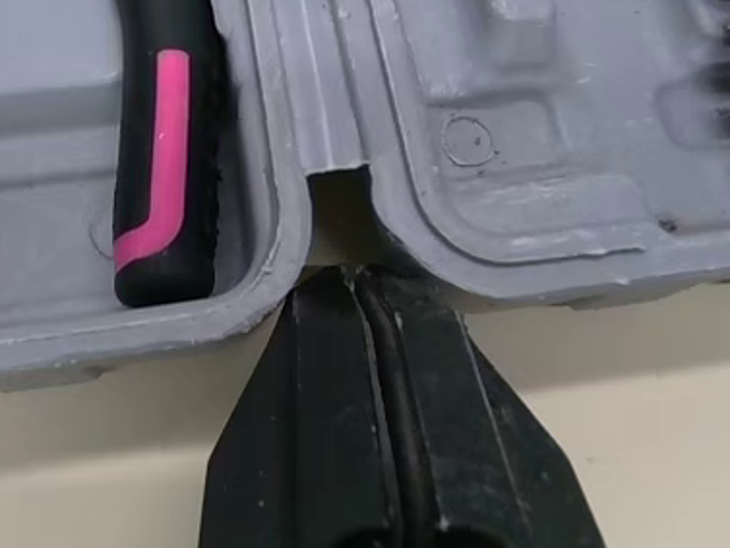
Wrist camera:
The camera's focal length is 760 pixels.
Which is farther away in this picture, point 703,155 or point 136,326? point 703,155
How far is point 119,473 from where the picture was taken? 9.3 centimeters
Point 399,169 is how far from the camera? 9.2 centimeters
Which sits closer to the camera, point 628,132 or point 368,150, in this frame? point 368,150
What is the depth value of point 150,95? 9.1 centimeters
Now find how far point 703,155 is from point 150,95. 8.0 centimeters
